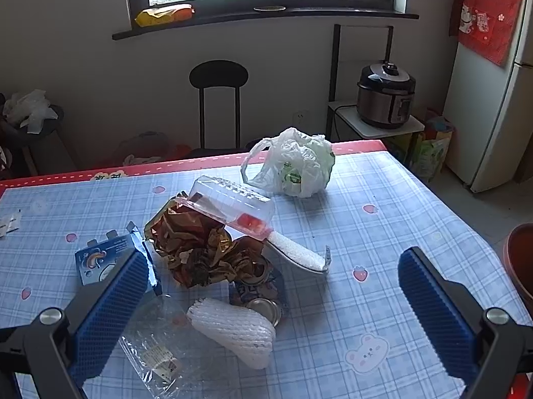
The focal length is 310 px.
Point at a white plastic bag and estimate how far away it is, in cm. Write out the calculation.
Location: (297, 166)
Endpoints: (280, 192), (297, 129)
Span in the image = √((297 − 280)² + (192 − 129)²) = 65 px
Real span ≈ 13.9 cm
Depth = focal length × real span ÷ span in the image = 310 × 13.9 ÷ 65 = 66.3 cm
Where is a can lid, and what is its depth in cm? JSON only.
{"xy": [267, 308], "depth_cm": 41.6}
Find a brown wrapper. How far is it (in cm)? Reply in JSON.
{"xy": [196, 246], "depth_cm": 44.3}
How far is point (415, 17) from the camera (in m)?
1.50
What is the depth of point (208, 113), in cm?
148.8
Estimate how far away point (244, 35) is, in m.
1.33
